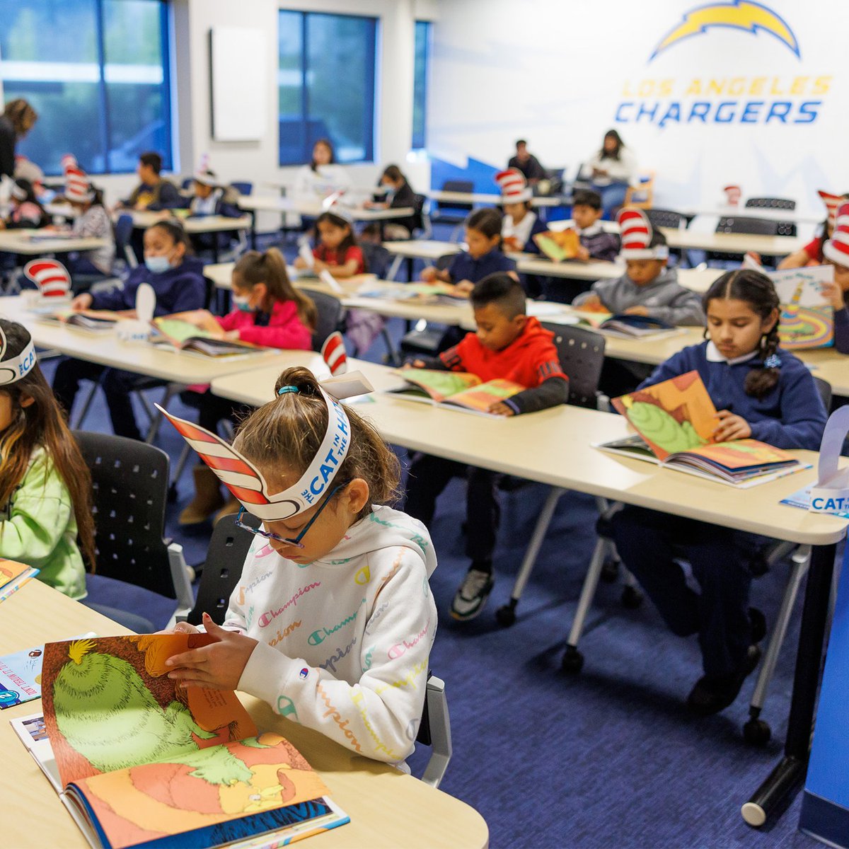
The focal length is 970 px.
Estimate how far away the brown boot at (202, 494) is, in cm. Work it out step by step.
Edges: (204, 464), (186, 526)
Real size: about 23.8 cm
Size in pixels = sqrt((204 - 186)^2 + (526 - 464)^2) = 65 px
Depth = focal length * real size / size in pixels = 970 * 23.8 / 65 = 355.2 cm
